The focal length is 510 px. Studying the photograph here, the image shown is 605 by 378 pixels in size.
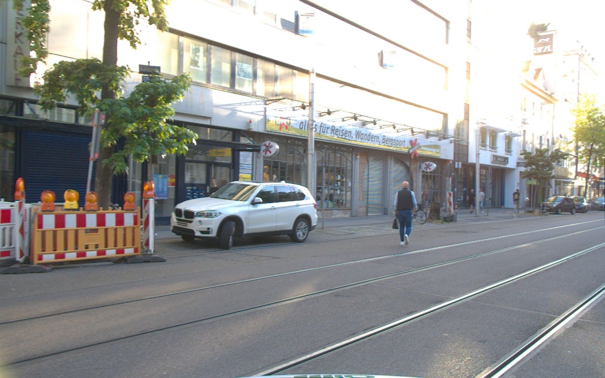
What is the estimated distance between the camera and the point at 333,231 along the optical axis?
20.0 m

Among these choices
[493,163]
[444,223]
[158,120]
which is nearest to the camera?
[158,120]

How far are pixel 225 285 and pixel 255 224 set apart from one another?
5.68m

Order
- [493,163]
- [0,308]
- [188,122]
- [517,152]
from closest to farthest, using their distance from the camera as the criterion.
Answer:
[0,308] → [188,122] → [493,163] → [517,152]

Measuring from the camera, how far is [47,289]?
823cm

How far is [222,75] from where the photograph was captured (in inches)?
808

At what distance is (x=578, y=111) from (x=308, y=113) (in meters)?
40.4

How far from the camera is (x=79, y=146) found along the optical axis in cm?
1580

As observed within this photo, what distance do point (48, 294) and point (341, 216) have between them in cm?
1996

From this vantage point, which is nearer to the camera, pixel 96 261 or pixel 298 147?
pixel 96 261

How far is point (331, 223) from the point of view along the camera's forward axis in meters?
23.8

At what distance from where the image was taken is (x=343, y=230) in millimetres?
20824

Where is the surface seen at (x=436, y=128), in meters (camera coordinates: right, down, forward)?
(8.97, -3.81, 35.48)

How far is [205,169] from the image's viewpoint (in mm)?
19456

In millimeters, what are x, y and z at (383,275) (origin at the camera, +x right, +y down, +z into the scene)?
(1442, 1627, 9666)

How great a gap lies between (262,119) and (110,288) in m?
13.8

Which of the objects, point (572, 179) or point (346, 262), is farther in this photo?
point (572, 179)

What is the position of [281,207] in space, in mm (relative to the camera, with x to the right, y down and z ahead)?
(-761, 593, 14986)

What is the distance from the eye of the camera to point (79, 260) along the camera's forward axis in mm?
9831

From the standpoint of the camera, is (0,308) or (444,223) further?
(444,223)

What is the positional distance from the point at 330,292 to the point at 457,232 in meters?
14.6

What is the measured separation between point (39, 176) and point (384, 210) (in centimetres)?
2002

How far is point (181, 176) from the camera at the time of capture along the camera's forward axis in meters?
18.5
